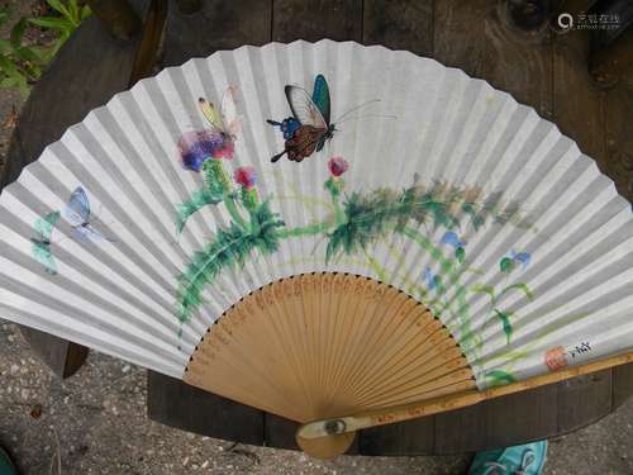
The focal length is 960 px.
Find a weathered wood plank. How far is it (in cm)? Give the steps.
Position in the image: (201, 411)
Edges: (147, 392), (262, 432)
Size in the image = sqrt((262 - 147)^2 + (432 - 392)^2) = 122 px
Real size ≈ 10.0 cm
Distance from the camera = focal length * real size / size in the image = 960 * 10.0 / 122 = 78.7 cm
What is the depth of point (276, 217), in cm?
69.5
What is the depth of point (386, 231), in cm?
69.4
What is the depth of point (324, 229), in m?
0.698
